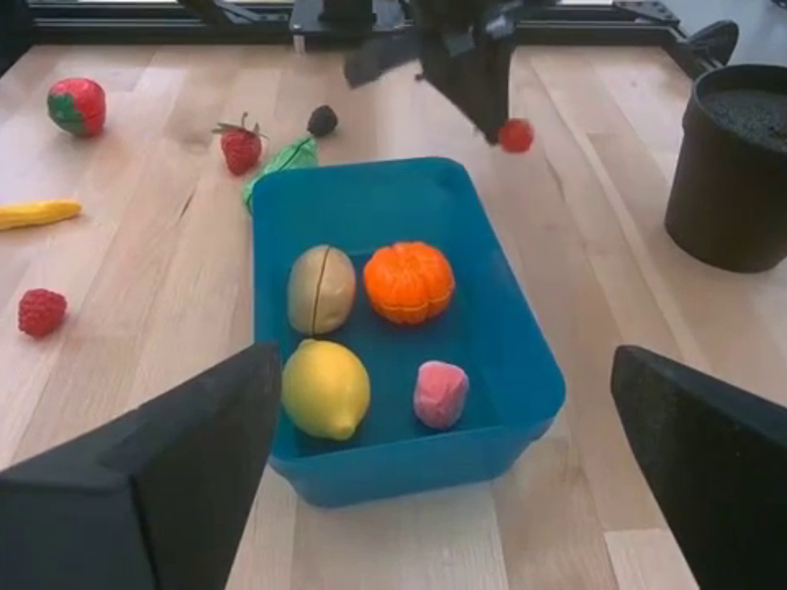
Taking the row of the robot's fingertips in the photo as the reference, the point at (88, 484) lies below it.
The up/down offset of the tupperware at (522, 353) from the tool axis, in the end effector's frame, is 6.2 cm down.
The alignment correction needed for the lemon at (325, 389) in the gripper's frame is 4.3 cm left and 7.3 cm down.
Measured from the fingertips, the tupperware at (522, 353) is 15.9 cm away.
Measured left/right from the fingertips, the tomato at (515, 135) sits 8.4 cm right.
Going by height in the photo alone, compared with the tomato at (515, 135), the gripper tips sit lower.
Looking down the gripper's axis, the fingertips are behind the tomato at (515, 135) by 34.3 cm.
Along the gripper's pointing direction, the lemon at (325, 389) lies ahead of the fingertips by 12.1 cm.
